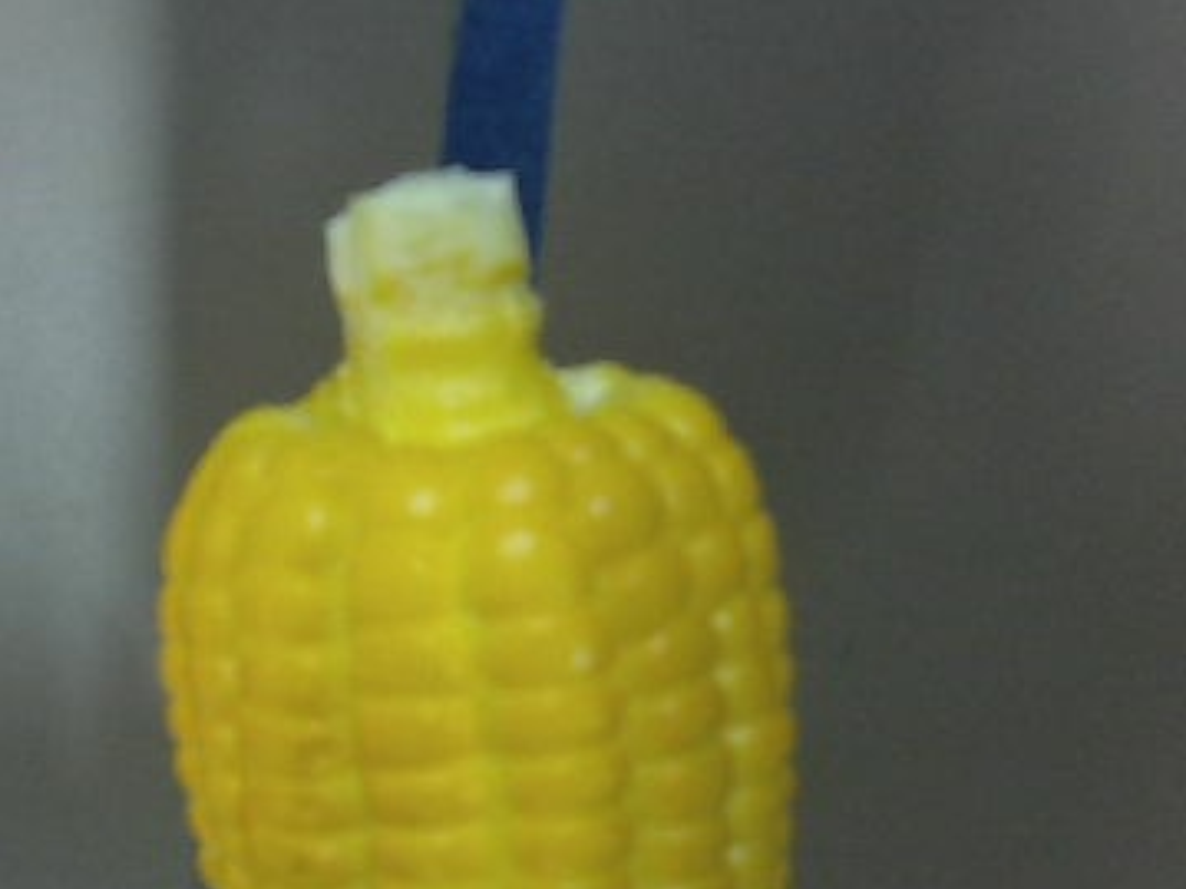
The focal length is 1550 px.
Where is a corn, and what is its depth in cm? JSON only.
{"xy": [477, 619], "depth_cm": 11.0}
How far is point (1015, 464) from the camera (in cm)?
16.7
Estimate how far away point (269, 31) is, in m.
0.154
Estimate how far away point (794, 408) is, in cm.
16.4
